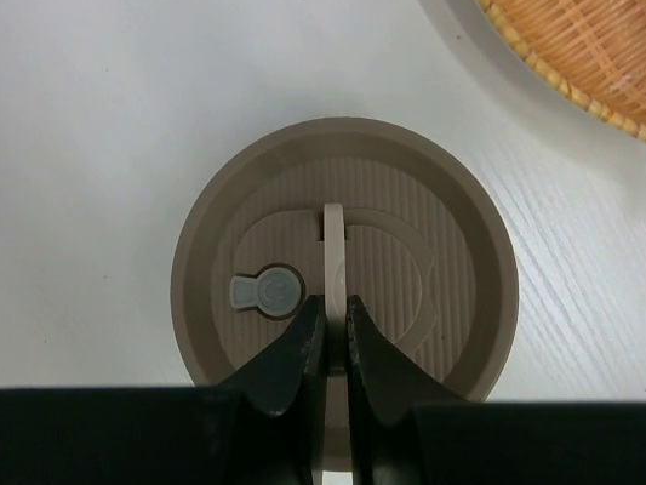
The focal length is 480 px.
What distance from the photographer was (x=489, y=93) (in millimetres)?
247

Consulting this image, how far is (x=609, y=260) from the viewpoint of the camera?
9.86 inches

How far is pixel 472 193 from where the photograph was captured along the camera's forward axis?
14.8cm

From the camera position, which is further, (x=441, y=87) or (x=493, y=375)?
(x=441, y=87)

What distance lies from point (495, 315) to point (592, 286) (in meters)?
0.137

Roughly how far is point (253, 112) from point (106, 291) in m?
0.118

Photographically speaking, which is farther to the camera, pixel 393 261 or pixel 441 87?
pixel 441 87

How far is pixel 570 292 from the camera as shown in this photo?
0.250 m

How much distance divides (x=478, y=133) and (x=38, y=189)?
8.91 inches

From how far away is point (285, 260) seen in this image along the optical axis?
15.3cm

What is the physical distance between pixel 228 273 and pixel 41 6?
187mm

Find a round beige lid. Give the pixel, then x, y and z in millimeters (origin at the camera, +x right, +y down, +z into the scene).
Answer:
(422, 260), at (32, 6, 151)

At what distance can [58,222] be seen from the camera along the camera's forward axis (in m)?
0.238

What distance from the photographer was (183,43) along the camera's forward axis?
24.0 centimetres

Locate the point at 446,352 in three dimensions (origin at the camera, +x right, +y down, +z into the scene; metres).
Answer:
(0.039, 0.035, 0.150)

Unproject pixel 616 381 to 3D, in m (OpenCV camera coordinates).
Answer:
(0.160, 0.075, 0.252)

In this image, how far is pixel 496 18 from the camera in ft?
0.707
